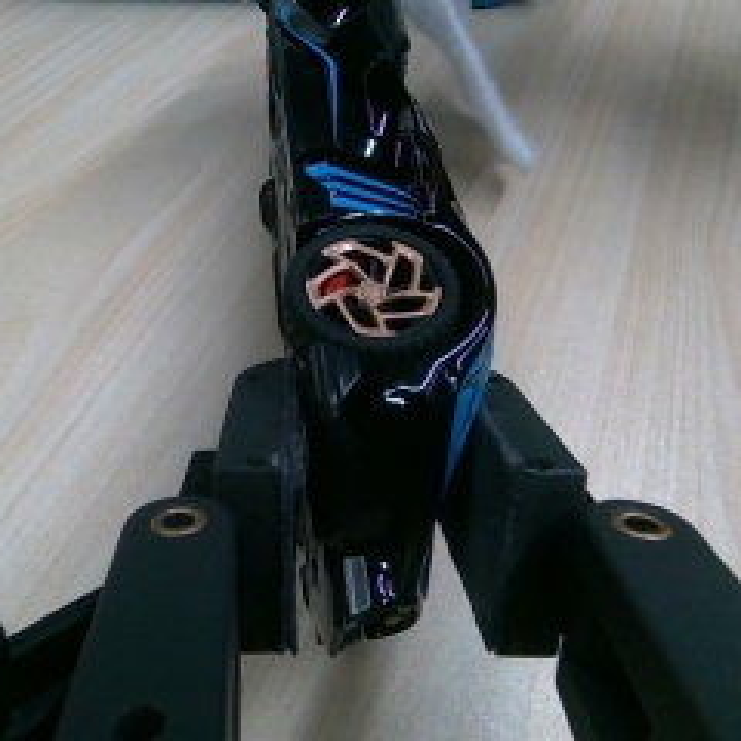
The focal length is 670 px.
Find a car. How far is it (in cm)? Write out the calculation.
Pixel: (384, 279)
Edge pixels: (282, 329), (491, 306)
Span in pixels = √((491 - 282)² + (329 - 306)²) = 210 px
True span ≈ 2.3 cm
Depth = focal length × true span / span in pixels = 670 × 2.3 / 210 = 7.3 cm
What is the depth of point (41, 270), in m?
0.170
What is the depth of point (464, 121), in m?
0.222
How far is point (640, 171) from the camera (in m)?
0.211
